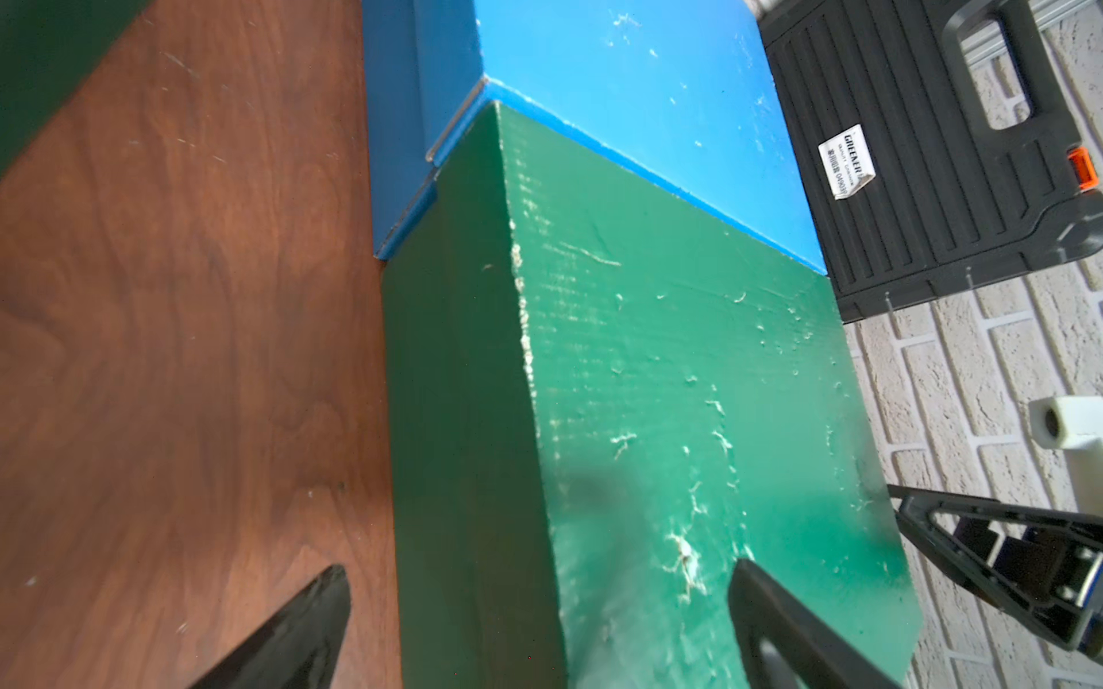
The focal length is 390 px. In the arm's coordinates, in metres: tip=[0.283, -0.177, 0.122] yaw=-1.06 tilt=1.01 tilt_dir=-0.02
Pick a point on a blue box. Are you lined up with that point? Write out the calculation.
Blue box: at (645, 77)
Spot straight below the gripper: (536, 568)
Offset right in the image ≈ 0.053 m
Offset up in the image ≈ 0.194 m
Image right, in the arm's axes = (cos(yaw), sin(yaw)) = (cos(-1.06), sin(-1.06)) = (0.489, -0.872)
Image up, in the arm's axes = (-sin(yaw), cos(yaw)) = (0.872, 0.489)
Move = offset right × image right + offset up × image up = 0.053 × (0.489, -0.872) + 0.194 × (0.872, 0.489) = (0.195, 0.049) m
Target = tip + move = (0.283, -0.177) + (0.195, 0.049) = (0.478, -0.128) m
Distance to move = √(0.195² + 0.049²) = 0.201 m
Lined up (within 0.02 m)? 0.201 ≥ 0.02, so no
